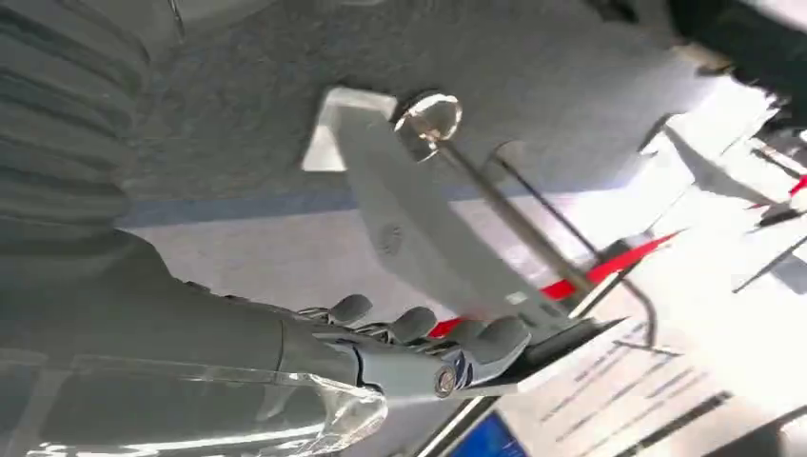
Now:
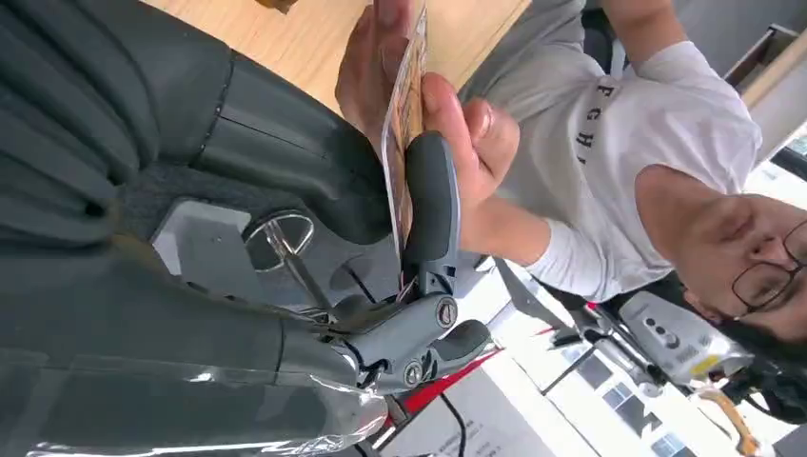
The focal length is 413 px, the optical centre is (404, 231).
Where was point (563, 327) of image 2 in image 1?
[773, 203]
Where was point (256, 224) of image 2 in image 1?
[403, 108]
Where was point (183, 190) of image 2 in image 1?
[328, 78]
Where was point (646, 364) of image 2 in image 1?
out of view
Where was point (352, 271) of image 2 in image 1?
[504, 162]
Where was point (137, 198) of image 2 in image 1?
[291, 91]
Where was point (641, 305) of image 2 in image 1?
out of view
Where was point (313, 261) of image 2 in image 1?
[462, 151]
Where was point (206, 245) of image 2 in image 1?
[360, 131]
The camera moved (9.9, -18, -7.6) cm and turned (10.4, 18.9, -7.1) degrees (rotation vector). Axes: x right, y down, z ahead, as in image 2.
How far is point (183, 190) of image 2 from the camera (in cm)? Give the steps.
Same point in image 1: (328, 78)
Lens distortion: small
Corrected for the turn = (328, 78) rotated by (-10.4, -18.9, 7.1) degrees = (198, 129)
Shift in y = 129 − 190 = -61 px
Pixels from centre = 129 − 231 = -102 px
Depth = (focal length × move down − pixels from centre × move ahead) / shift = (413 × (-18) − (-102) × (-7.6)) / (-61) = (-7434 − 775.2) / (-61) = -8209.2 / (-61) = 134.6 cm
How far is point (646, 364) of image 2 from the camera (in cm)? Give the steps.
Same point in image 1: out of view, so can't triangulate
Depth by eye ≈ 159.1 cm
